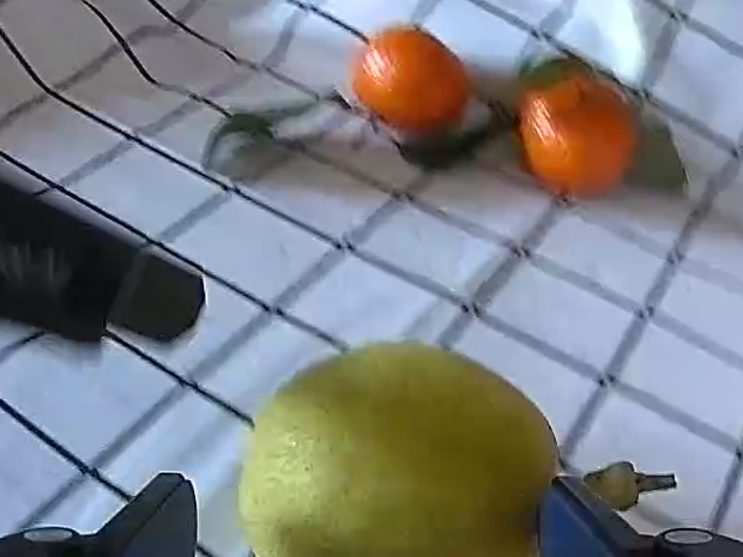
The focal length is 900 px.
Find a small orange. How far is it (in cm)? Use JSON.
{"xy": [408, 77], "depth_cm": 32.3}
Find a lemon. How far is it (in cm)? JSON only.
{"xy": [394, 477], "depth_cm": 12.4}
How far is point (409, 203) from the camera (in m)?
0.316
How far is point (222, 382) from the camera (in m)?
0.241
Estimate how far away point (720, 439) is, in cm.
24.8
